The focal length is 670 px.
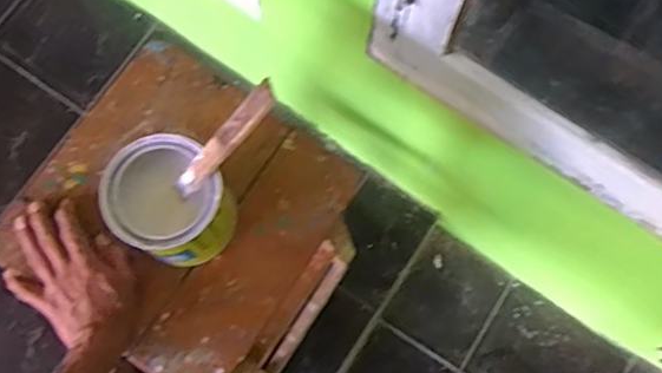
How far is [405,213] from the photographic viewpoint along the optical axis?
143.4 centimetres

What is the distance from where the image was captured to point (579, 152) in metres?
0.865

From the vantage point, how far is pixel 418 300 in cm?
148.5

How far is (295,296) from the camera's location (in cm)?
103.7

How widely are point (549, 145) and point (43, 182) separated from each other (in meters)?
0.629

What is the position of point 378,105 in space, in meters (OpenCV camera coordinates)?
(0.099, -0.170, 1.410)

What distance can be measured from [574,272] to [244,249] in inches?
37.63

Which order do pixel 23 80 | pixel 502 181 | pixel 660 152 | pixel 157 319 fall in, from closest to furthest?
1. pixel 157 319
2. pixel 660 152
3. pixel 502 181
4. pixel 23 80

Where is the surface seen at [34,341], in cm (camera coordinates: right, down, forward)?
(-63.9, 33.5, 143.9)

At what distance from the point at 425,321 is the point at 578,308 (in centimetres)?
33.1

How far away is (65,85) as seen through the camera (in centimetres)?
157.3

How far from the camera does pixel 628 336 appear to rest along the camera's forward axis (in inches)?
56.44

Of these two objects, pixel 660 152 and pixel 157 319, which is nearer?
pixel 157 319

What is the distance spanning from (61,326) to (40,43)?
1.229 m

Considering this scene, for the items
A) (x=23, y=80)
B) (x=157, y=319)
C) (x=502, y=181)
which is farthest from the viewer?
(x=23, y=80)

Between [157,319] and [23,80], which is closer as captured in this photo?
[157,319]

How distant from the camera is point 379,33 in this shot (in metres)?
0.914

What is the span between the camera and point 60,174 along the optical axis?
730 millimetres

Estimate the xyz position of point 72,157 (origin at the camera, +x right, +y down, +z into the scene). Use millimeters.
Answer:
(-286, -32, 737)

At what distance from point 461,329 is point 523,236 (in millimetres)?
245

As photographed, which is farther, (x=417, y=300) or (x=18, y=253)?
(x=417, y=300)

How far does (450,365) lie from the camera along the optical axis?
1.462 metres

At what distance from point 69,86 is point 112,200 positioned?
42.57 inches
